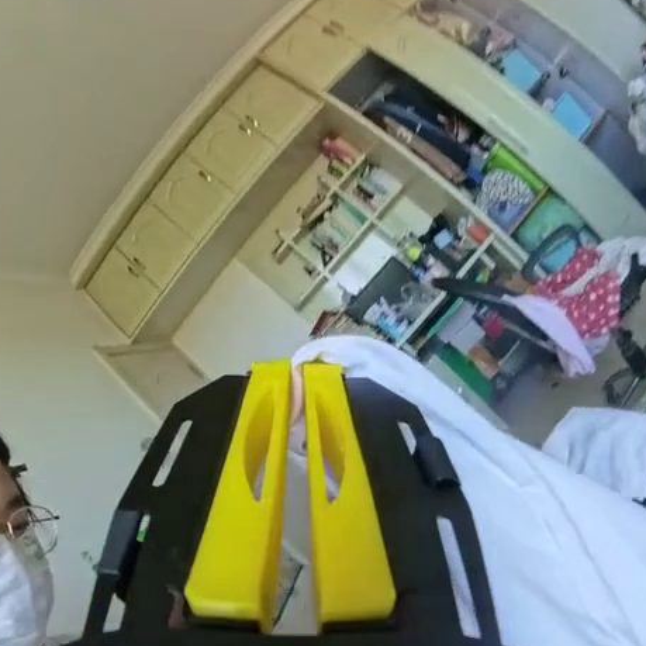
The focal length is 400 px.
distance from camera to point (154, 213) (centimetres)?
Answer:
Depth: 273.9cm.
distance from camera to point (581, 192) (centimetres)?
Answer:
Depth: 211.6cm.
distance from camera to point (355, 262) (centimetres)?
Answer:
Depth: 291.7cm.
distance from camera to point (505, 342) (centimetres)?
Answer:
Depth: 254.0cm.
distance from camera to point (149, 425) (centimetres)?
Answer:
Depth: 214.2cm.
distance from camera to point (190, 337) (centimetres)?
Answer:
Depth: 325.0cm.
